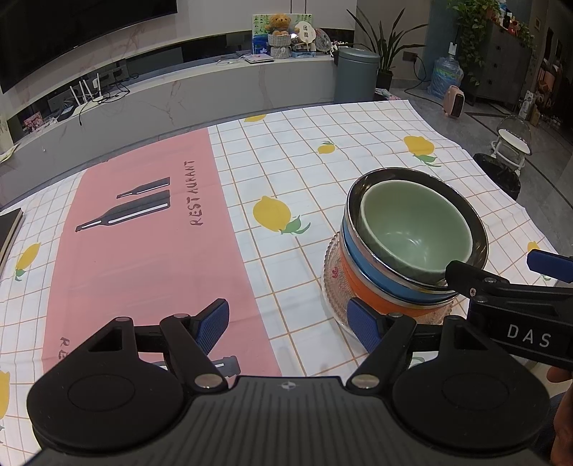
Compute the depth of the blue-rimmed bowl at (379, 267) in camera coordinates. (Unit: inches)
~6.4 inches.
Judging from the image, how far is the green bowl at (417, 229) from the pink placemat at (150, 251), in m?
~0.308 meters.
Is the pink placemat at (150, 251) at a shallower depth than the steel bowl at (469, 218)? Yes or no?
No.
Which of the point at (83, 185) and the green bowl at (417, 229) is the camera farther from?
The point at (83, 185).
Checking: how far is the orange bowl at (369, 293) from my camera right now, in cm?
~17.9 centimeters.
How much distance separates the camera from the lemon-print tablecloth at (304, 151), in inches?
~18.1 inches.
